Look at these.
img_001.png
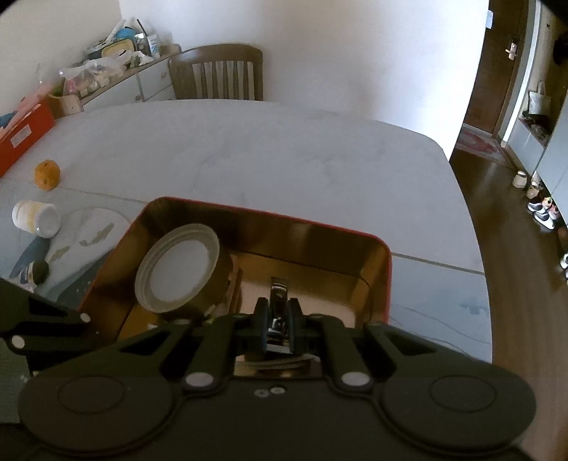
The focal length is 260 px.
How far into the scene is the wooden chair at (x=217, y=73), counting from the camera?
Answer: 37.5 in.
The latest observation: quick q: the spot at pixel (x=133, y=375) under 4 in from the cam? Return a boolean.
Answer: True
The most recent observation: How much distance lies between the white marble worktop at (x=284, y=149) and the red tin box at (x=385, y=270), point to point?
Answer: 9.4 in.
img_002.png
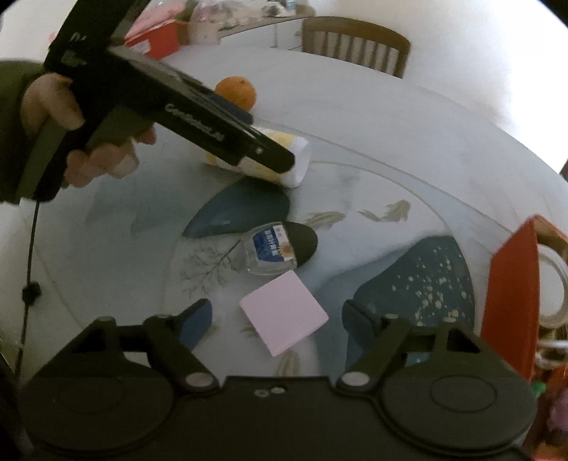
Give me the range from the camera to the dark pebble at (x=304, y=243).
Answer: 7.2 in.
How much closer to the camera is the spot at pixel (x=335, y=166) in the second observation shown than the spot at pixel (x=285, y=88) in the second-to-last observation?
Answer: 29.1 in.
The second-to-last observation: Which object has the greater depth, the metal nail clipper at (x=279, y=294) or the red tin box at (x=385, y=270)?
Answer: The red tin box.
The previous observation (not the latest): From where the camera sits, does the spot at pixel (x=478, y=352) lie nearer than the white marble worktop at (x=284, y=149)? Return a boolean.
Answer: True
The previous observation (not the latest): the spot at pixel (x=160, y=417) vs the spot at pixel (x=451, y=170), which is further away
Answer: The spot at pixel (x=451, y=170).
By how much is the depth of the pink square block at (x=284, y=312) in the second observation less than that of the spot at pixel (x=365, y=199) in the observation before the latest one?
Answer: 4.5 in.
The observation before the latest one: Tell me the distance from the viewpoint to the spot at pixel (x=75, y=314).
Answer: 4.4 in.
